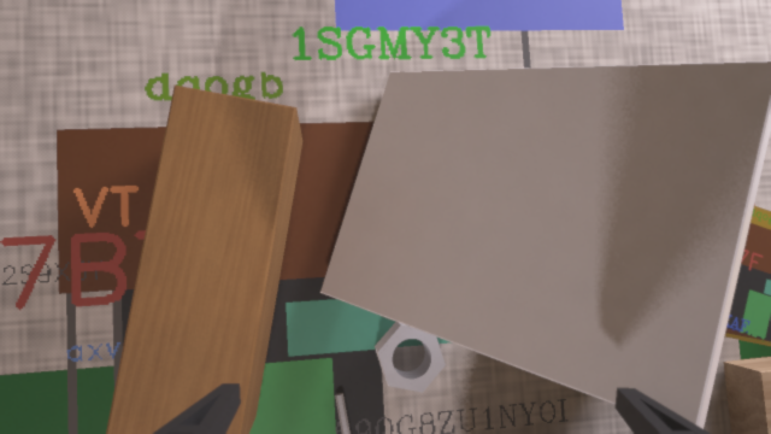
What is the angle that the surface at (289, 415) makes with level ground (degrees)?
0°
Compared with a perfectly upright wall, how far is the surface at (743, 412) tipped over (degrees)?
0°
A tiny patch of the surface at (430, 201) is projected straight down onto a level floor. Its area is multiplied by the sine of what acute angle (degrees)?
45°
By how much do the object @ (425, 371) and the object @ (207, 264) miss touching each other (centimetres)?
4.6 centimeters
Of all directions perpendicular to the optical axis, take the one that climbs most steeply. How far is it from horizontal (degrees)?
8°
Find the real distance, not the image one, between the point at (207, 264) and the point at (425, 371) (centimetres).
10.2 centimeters
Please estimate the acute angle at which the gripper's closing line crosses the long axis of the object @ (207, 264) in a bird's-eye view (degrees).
82°
